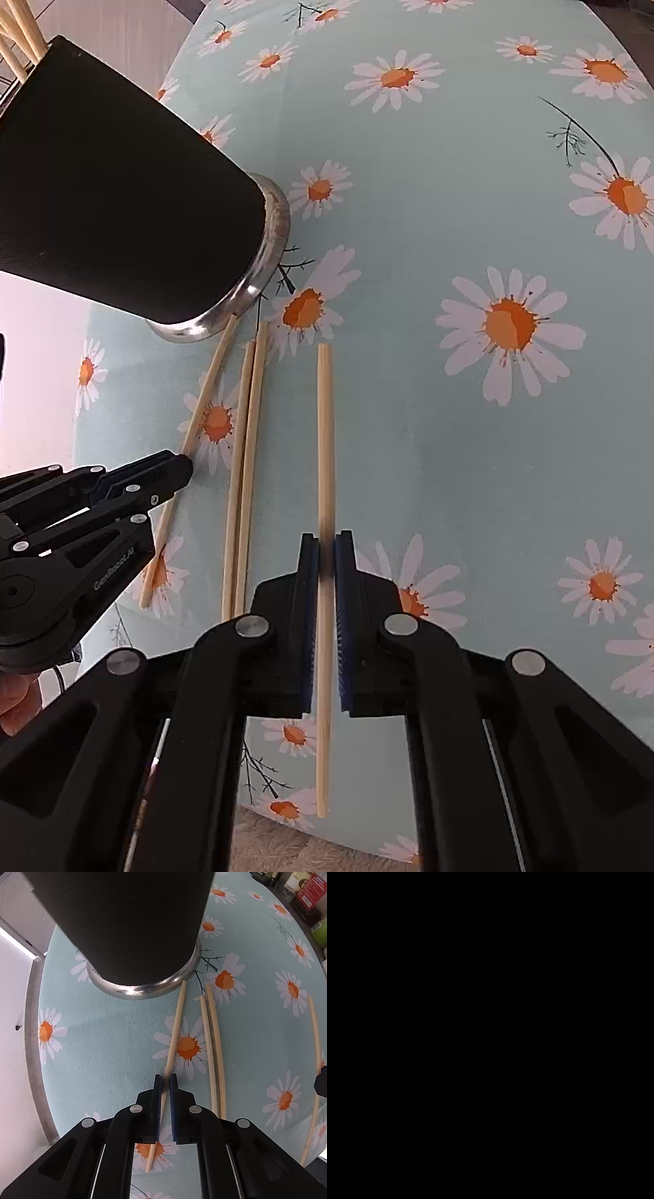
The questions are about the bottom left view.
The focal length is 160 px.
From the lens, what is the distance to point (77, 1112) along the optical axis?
12.5cm

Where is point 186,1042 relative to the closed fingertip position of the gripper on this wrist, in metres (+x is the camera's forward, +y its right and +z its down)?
(0.002, 0.017, -0.033)

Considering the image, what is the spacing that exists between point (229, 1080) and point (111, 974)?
133mm

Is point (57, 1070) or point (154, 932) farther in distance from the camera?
point (57, 1070)

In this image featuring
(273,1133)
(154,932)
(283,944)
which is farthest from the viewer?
(283,944)

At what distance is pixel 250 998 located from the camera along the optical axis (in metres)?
0.14

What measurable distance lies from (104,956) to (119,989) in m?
0.05

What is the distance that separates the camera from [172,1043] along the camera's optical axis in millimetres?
132

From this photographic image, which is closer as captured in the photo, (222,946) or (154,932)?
(154,932)

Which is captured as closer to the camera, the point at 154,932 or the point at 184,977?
the point at 154,932

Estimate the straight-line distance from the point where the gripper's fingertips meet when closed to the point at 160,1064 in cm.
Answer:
1.5

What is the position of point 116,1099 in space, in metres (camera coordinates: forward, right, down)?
(0.127, -0.043, 0.057)

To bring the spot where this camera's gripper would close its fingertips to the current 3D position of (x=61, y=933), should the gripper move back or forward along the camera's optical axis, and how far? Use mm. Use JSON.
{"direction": "forward", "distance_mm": 19}

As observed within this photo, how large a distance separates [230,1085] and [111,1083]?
4.24 inches

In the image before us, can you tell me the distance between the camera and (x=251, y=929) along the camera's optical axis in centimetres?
14.6

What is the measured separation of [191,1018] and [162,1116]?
0.297 feet

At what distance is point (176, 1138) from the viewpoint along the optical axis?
0.212ft

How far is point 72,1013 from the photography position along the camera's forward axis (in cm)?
13.5

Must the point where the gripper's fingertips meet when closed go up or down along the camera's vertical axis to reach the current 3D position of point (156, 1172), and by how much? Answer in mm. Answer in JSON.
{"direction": "down", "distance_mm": 107}

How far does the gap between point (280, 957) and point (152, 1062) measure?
8.07 inches

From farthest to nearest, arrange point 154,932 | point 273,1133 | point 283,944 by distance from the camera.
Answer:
point 283,944 → point 273,1133 → point 154,932

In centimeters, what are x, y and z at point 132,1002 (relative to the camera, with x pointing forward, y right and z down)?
(13.6, -2.8, -3.0)

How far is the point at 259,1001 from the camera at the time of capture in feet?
0.44

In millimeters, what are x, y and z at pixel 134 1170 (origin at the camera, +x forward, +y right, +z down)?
(118, -32, 144)

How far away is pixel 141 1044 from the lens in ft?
0.43

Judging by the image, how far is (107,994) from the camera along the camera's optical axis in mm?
136

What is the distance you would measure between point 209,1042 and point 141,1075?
0.210 feet
